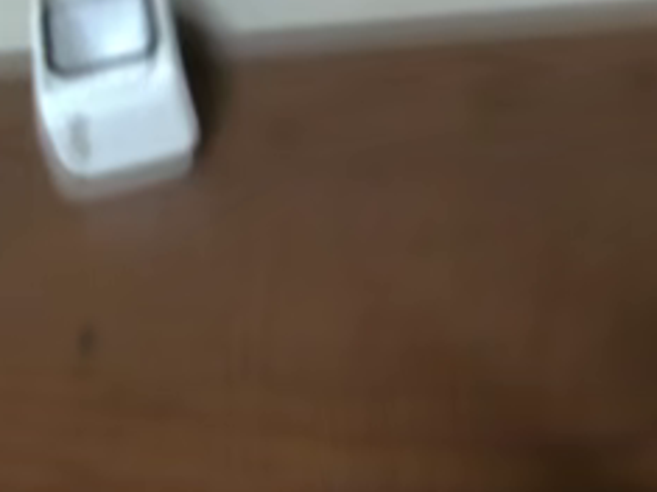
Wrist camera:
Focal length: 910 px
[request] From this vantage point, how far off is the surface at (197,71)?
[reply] roughly 62.6 centimeters
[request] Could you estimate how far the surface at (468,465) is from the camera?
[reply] roughly 40.1 centimeters
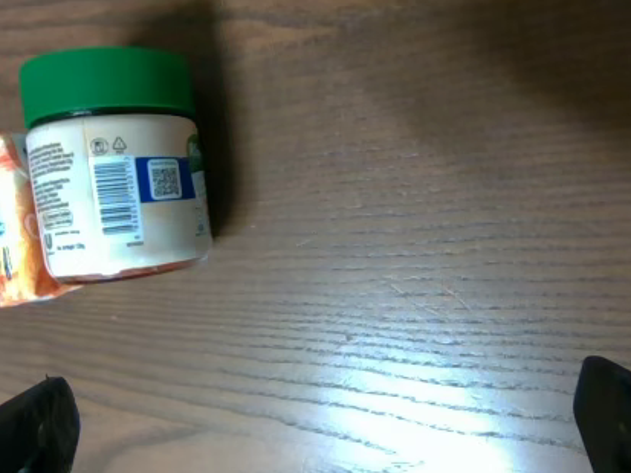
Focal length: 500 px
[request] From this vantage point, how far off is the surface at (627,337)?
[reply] roughly 17.8 centimeters
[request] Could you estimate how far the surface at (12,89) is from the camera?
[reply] roughly 26.8 centimeters
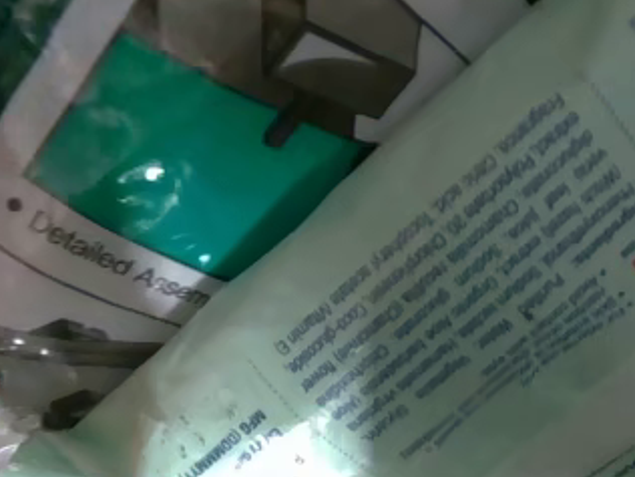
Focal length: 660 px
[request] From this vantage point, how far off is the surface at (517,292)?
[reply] roughly 7.0 centimeters
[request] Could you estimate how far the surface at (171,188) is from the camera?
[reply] roughly 7.4 centimeters
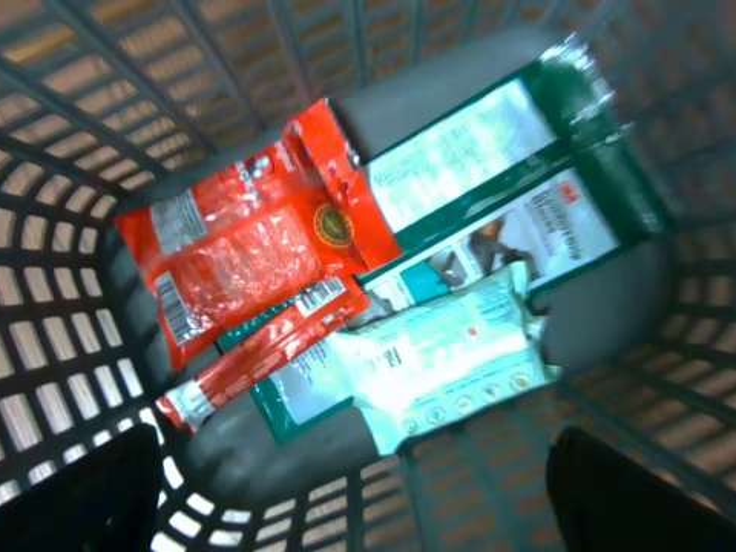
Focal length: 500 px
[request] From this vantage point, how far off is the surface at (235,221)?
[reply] roughly 30.8 centimeters
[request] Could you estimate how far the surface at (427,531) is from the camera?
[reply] roughly 23.3 centimeters
